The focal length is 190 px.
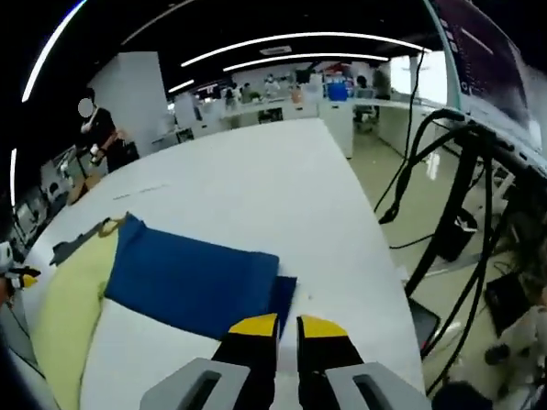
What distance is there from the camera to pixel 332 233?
226mm

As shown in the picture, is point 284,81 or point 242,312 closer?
point 242,312

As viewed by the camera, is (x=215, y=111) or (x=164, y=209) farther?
(x=215, y=111)

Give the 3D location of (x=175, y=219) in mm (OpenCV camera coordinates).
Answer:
(-171, 23, 310)

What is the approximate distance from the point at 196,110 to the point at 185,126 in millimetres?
251

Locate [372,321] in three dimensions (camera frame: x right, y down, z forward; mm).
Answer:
(85, 100, 131)

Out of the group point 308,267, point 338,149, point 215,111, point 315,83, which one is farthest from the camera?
point 215,111

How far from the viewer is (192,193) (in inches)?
14.69

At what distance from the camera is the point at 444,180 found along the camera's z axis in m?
1.62

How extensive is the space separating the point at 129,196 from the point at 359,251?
23.10 inches

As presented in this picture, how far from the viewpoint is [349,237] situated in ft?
0.71

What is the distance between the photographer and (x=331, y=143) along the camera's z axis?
1.548 ft

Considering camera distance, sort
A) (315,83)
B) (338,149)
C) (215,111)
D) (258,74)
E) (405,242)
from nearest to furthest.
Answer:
(338,149), (405,242), (315,83), (215,111), (258,74)

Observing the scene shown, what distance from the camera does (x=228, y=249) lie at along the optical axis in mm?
229

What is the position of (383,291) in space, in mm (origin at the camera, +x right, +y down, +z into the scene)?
(105, 81, 152)

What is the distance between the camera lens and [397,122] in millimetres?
2049

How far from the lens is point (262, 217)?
273 millimetres

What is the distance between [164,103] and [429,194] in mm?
4088

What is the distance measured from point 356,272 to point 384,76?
4.82m

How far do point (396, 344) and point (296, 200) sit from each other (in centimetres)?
23.1

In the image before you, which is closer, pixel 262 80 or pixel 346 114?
pixel 346 114

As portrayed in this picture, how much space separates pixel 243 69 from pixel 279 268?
6.02 m

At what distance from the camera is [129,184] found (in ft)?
1.79
